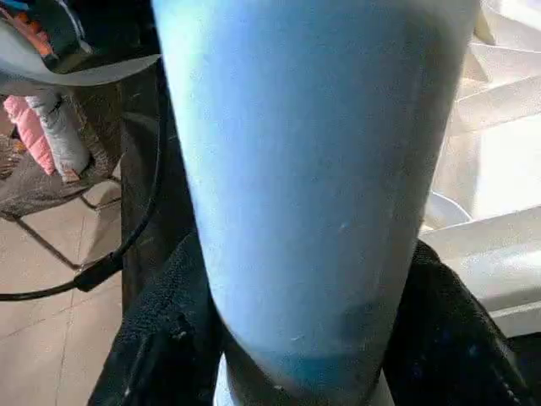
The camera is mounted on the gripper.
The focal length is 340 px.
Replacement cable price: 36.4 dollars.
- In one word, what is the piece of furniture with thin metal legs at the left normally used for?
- Sitting
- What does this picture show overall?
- A close-up of a large, pale blue-white tapered object between dark gripper parts, with a black cable, a chair and a tiled floor to the left and white translucent containers to the right.
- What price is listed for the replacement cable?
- The replacement cable is listed at 36.4 dollars.
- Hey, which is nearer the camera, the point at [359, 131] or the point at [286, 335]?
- the point at [359, 131]
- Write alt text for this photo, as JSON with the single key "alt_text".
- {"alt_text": "Close-up wrist-camera view of a pale bluish object filling the middle of the frame, with dark gripper parts below it"}
